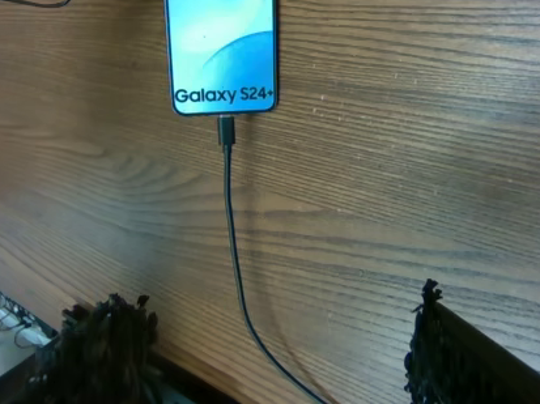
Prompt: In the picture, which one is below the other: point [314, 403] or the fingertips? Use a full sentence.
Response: In the picture, point [314, 403] is below the fingertips.

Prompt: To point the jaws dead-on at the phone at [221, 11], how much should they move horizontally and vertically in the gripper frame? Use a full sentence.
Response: Depth aside, aligning with the phone at [221, 11] needs a move of 0.044m left and 0.047m up.

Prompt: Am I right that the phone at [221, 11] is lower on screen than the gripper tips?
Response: No.

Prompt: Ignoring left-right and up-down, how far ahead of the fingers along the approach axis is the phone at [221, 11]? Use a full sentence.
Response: In the pointing direction, the distance still to close between the jaws and the phone at [221, 11] is 0.239m.

